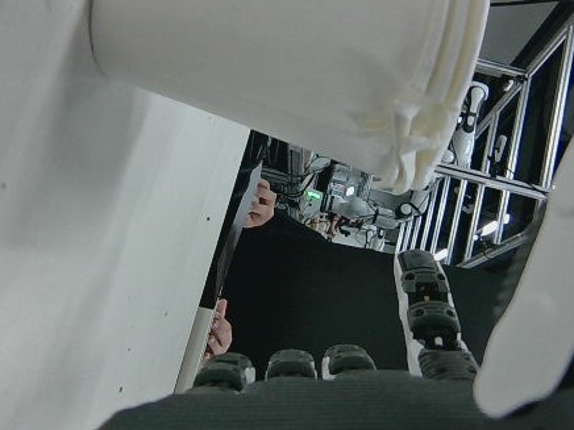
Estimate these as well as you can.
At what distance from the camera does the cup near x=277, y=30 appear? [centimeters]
18.0 cm
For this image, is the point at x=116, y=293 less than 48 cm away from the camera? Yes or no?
yes
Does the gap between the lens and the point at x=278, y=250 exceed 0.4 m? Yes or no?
yes
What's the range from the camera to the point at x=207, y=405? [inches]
3.7 in
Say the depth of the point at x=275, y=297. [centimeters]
80.1 cm
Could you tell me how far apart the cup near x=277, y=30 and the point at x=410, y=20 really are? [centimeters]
3.9 cm
